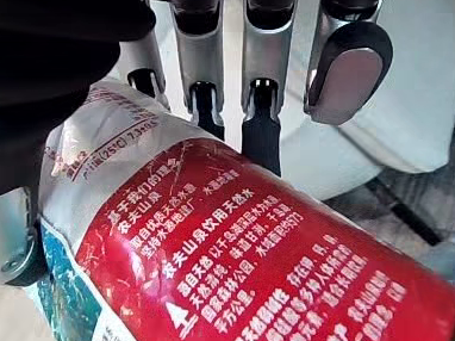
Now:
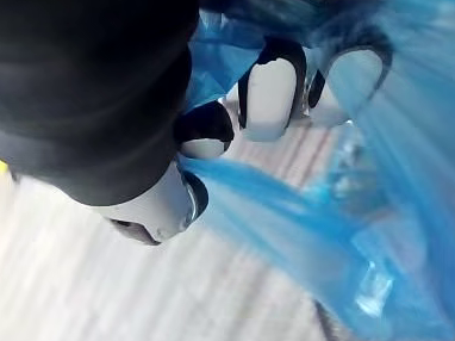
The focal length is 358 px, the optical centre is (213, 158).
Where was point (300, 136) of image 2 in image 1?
hidden
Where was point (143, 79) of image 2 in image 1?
on the gripper
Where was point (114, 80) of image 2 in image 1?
on the gripper
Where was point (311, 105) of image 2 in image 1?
on the gripper
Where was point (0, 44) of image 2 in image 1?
on the gripper
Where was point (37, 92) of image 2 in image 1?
on the gripper
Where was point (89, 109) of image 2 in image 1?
on the gripper
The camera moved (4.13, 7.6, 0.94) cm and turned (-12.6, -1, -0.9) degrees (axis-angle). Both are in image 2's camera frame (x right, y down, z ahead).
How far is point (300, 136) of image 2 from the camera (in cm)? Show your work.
Match in image 1: hidden, so can't triangulate
Depth: about 63.9 cm
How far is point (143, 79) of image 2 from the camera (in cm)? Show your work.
Match in image 1: it moves with the camera, so can't triangulate
Depth: about 6.3 cm
